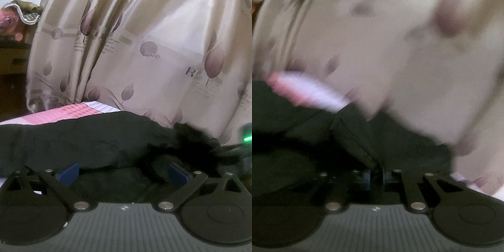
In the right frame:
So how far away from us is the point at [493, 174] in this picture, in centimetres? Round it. approx. 35 centimetres
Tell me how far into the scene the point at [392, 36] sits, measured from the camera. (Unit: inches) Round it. approx. 15 inches
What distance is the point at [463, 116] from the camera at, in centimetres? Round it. approx. 36 centimetres
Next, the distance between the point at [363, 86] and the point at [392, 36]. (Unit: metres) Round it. approx. 0.20 metres
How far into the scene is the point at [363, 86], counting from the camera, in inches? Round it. approx. 19 inches
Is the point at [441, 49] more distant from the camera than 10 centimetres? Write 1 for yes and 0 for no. 1
